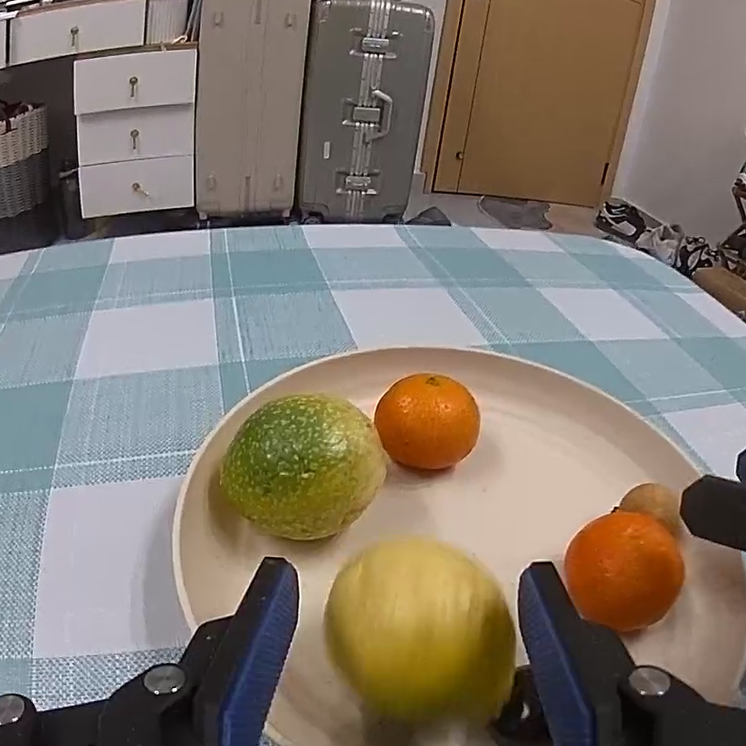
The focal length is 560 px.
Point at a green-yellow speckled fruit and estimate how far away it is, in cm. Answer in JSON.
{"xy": [301, 466], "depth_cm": 18.2}
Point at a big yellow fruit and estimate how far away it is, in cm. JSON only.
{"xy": [417, 643], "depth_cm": 12.1}
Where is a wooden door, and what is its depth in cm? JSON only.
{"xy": [559, 23], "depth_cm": 185.3}
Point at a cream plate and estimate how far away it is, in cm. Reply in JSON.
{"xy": [567, 448], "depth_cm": 27.2}
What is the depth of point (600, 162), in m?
2.377
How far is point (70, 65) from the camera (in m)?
1.200
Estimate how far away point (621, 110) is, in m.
2.203
